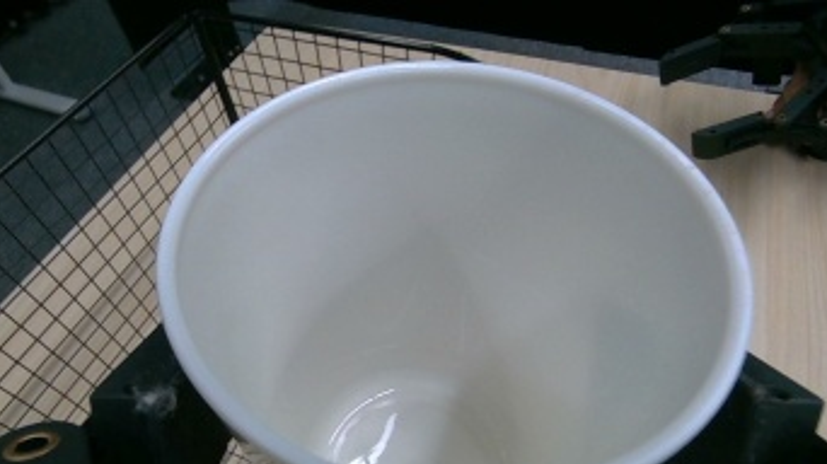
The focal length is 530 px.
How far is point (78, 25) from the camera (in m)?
2.005
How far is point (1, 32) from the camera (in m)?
1.933
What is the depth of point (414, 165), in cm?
8.4
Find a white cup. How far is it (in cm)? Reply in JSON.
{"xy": [455, 300], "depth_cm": 11.2}
